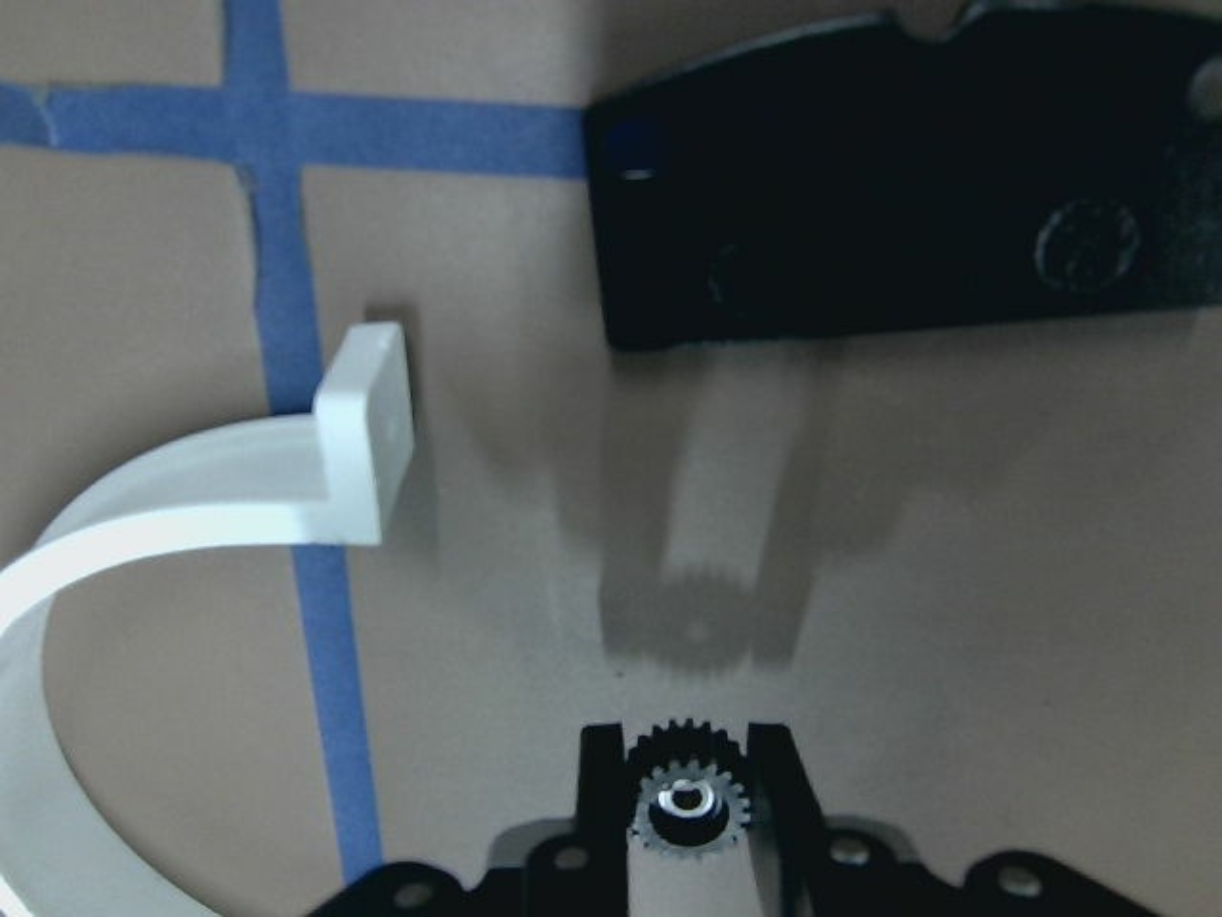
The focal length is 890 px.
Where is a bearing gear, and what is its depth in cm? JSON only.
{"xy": [684, 768], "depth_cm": 15.1}
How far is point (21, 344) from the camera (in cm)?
14.5
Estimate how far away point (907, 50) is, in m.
0.110
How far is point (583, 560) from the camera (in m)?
0.161
